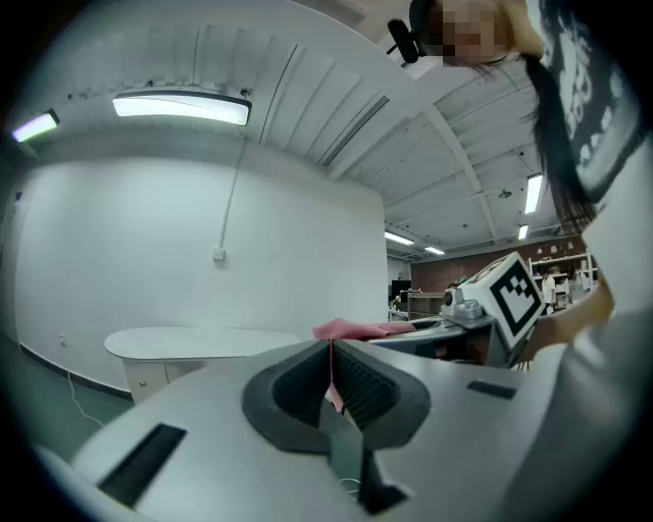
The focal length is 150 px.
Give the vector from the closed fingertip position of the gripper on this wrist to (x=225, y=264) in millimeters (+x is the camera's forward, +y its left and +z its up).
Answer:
(1018, 830, 21)

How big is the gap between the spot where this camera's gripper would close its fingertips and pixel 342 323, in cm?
4.8

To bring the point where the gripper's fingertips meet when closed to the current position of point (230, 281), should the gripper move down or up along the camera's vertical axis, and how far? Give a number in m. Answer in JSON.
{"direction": "down", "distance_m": 0.120}

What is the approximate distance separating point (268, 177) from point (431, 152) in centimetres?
182.7

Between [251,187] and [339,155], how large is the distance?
1.067 meters

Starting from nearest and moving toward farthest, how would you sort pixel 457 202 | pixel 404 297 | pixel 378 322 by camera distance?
pixel 378 322 < pixel 457 202 < pixel 404 297

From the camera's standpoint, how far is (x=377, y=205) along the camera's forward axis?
7.006 feet

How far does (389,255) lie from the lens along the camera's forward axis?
426.2cm

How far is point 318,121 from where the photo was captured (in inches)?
46.38

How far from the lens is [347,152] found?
155.5 centimetres

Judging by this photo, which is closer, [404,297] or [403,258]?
[404,297]

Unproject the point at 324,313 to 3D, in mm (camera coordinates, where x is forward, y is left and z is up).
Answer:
(1489, 16, -530)

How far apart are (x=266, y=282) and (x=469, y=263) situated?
5440 mm

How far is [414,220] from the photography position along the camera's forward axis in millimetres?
2974

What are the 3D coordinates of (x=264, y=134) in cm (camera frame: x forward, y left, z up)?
(126.7, 64.1, 132.0)

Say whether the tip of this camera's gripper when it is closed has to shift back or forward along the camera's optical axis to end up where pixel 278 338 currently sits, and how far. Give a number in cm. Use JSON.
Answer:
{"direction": "forward", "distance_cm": 88.7}

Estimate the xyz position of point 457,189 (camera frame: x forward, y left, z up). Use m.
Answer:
(1.779, -1.977, 1.084)

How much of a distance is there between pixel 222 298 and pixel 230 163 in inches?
50.07

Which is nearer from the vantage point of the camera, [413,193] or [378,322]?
[378,322]

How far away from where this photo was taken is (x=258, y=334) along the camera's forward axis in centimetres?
104.5

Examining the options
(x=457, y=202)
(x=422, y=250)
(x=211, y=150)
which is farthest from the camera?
(x=422, y=250)

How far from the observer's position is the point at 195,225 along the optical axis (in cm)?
103.4

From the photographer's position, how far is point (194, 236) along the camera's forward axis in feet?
3.359

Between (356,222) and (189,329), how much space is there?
1.990 m

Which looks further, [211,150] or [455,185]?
[455,185]

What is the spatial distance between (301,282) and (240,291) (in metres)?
0.544

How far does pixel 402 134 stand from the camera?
121.3 centimetres
